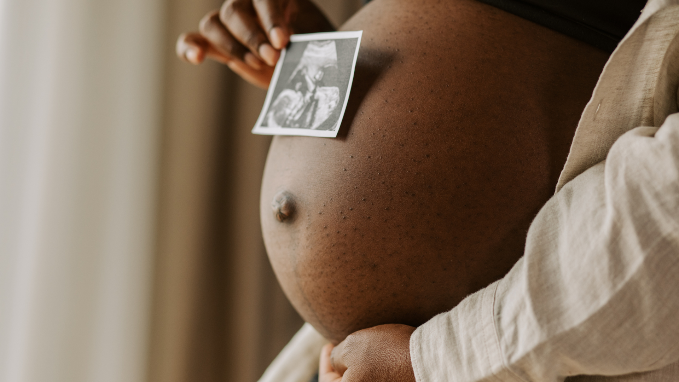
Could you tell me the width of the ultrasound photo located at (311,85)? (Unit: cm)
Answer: 7.5 cm, roughly.
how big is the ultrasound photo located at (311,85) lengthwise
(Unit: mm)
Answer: around 113 mm
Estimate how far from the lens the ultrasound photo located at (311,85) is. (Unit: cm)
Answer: The ultrasound photo located at (311,85) sits about 53.0 cm away.
